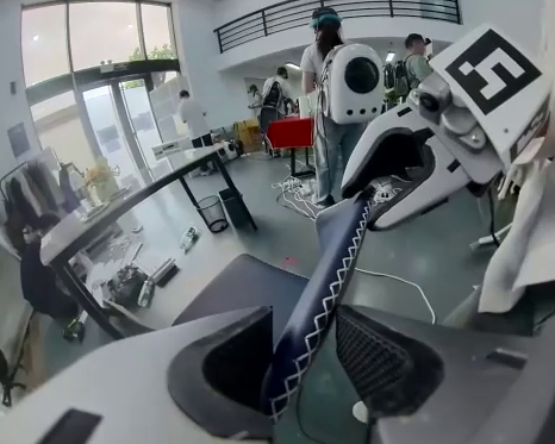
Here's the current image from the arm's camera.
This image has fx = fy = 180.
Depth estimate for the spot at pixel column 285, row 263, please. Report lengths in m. 1.21
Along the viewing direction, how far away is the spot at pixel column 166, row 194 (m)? 2.94
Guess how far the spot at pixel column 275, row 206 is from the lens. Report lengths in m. 1.86
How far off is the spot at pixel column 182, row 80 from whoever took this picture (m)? 2.68
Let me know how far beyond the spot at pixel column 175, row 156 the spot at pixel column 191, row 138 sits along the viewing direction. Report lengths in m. 1.62
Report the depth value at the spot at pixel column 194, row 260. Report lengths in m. 1.43
